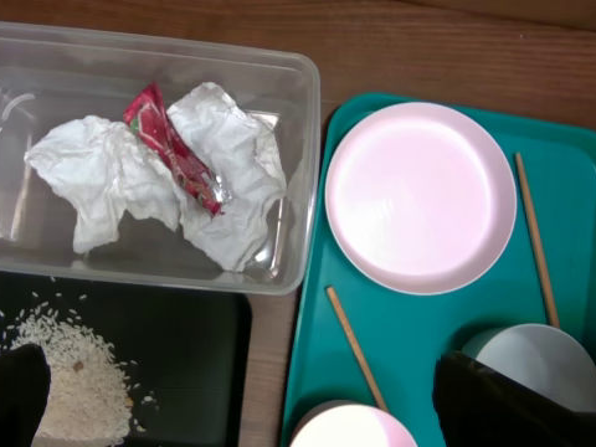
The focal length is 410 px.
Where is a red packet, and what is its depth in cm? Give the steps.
Pixel: (175, 148)
Edge pixels: (136, 97), (212, 215)
Size in pixels = √((212 - 136)² + (215 - 97)²) = 140 px
True size ≈ 12.7 cm
Distance = focal length · true size / size in pixels = 410 · 12.7 / 140 = 37.2 cm
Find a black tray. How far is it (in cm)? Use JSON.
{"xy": [193, 360], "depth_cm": 39.0}
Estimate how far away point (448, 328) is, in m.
0.399
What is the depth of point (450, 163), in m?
0.411
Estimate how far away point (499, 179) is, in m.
0.400
